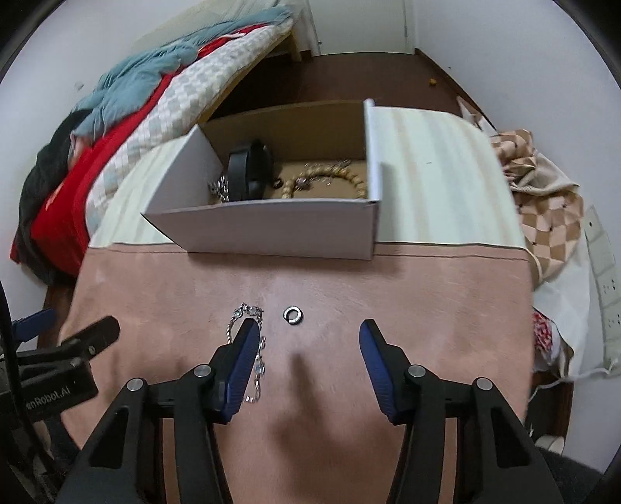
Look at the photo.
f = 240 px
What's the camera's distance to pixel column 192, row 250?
21.1 cm

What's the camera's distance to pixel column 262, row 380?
15.4 cm

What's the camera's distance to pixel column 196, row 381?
6.8 cm

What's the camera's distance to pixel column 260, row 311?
17.7 cm

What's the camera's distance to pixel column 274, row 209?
13.4 cm

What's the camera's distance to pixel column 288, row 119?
19.2 cm

